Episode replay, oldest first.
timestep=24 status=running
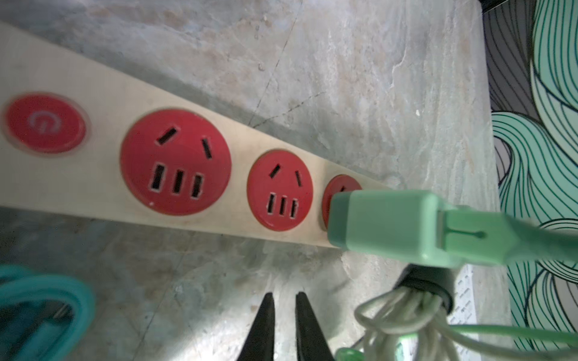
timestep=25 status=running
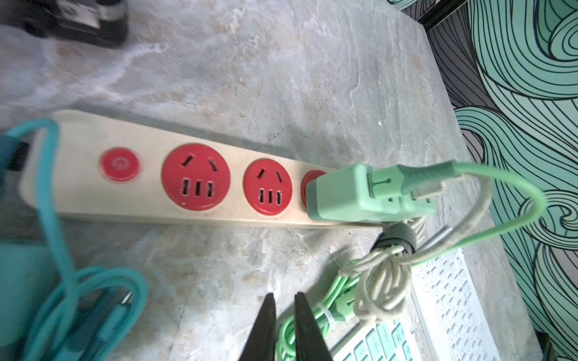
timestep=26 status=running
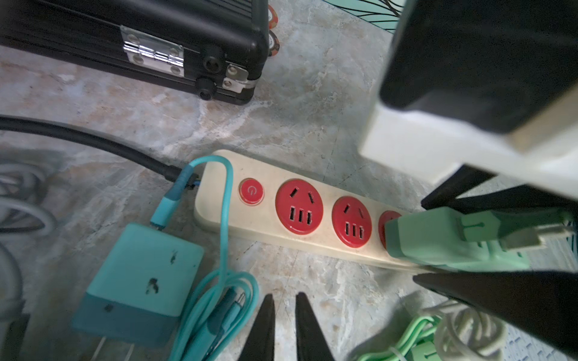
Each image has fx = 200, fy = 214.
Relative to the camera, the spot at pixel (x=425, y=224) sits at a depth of 13.4 cm.
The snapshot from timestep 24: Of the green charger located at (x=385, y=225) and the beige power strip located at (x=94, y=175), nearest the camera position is the beige power strip.
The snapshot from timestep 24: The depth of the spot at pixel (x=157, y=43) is 10.2 cm.
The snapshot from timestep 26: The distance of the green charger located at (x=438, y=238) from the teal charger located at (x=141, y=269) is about 16.8 cm.
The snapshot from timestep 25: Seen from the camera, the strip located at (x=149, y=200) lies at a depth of 10.4 cm.
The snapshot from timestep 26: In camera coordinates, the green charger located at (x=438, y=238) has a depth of 12.5 cm.
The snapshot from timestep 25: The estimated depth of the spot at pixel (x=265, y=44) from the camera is 21.1 cm.
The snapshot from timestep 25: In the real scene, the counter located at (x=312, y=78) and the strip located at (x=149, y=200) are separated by 21.0 cm, point to point.
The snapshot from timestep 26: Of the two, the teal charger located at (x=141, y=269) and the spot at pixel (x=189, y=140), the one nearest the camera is the teal charger located at (x=141, y=269).
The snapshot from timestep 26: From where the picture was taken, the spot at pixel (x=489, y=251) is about 11.7 cm away.
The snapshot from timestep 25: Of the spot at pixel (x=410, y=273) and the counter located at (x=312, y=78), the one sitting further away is the counter located at (x=312, y=78).
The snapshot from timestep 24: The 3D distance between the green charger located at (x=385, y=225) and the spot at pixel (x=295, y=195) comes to 4.3 cm.
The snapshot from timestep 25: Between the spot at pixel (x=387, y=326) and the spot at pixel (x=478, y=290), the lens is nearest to the spot at pixel (x=387, y=326).
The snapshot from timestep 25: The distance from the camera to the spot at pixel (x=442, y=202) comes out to 33.6 cm.
